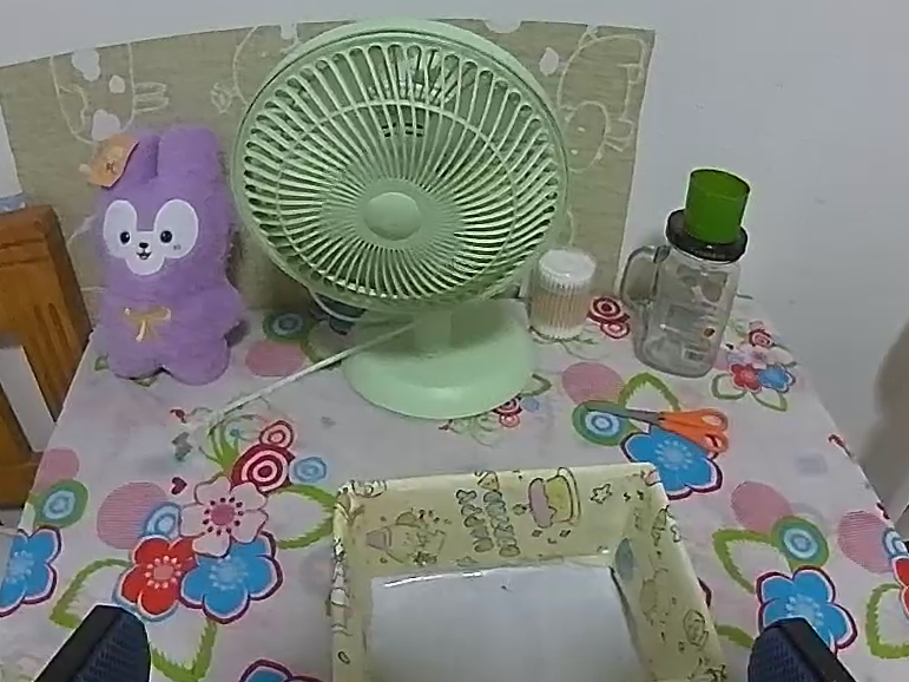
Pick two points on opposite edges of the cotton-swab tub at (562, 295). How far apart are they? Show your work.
Actual size ≈ 8.8 cm
Edges: (556, 340), (565, 249)
Size in the image = √((565 - 556)² + (340 - 249)²) = 91 px
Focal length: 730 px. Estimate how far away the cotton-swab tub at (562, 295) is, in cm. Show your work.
Distance = focal length × actual size / size in the image = 730 × 8.8 / 91 = 70.6 cm
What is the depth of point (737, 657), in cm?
43.8
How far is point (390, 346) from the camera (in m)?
0.640
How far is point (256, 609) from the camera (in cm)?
46.5
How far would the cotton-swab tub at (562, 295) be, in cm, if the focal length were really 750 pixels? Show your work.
Distance = focal length × actual size / size in the image = 750 × 8.8 / 91 = 72.5 cm
